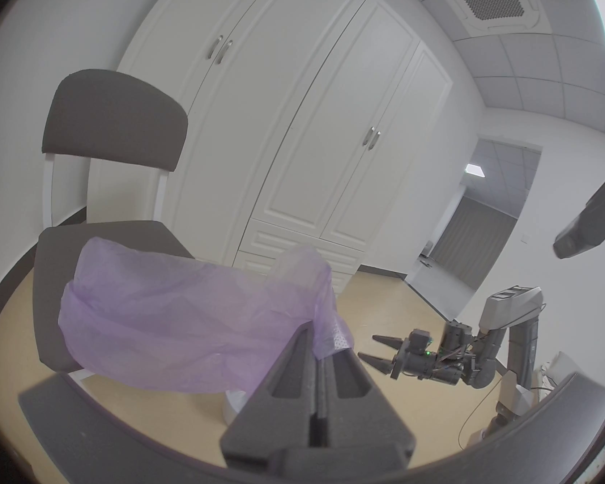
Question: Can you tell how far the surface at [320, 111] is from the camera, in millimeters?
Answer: 707 millimeters.

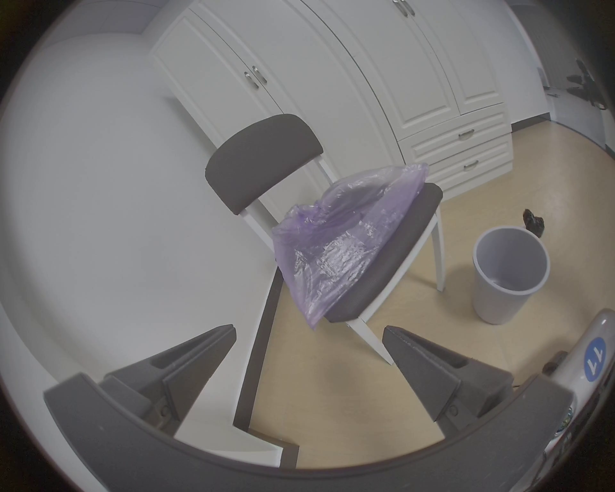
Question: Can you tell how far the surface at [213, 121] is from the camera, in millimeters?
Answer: 658 millimeters.

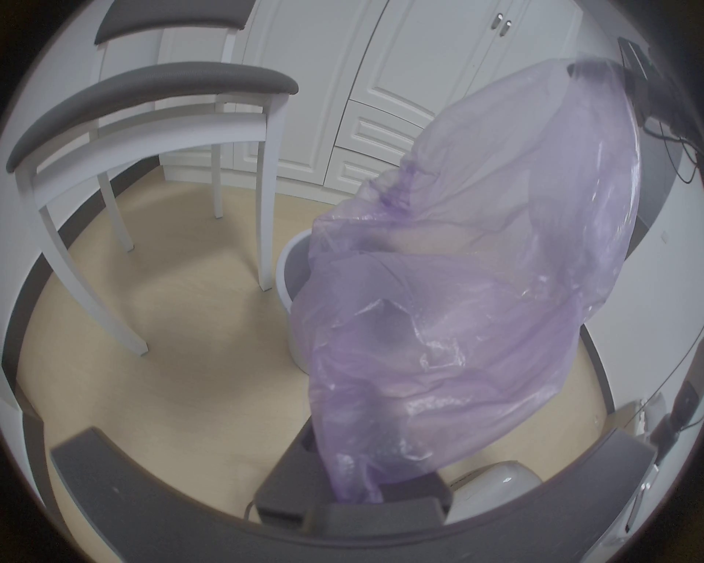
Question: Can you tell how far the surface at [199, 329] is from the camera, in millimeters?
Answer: 340 millimeters.

